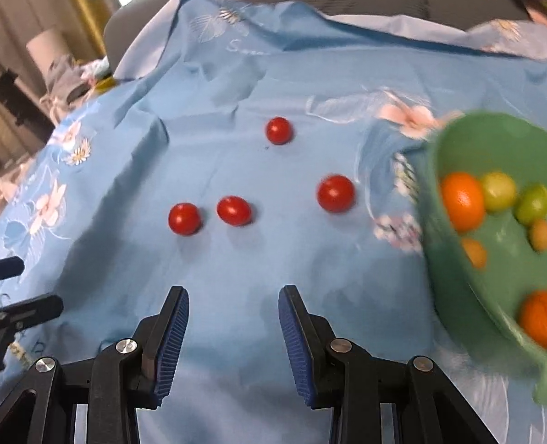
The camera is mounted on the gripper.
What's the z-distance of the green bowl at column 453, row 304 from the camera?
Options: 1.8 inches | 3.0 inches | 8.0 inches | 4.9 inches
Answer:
4.9 inches
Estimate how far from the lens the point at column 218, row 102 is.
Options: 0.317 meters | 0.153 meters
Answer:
0.317 meters
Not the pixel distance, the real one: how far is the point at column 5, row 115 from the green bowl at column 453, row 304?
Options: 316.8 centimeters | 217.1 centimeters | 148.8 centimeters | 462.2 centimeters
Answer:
217.1 centimeters
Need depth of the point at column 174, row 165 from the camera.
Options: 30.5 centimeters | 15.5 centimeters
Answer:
30.5 centimeters
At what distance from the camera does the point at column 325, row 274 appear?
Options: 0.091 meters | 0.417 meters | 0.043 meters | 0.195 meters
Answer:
0.195 meters
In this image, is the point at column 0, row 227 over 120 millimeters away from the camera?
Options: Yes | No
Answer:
Yes
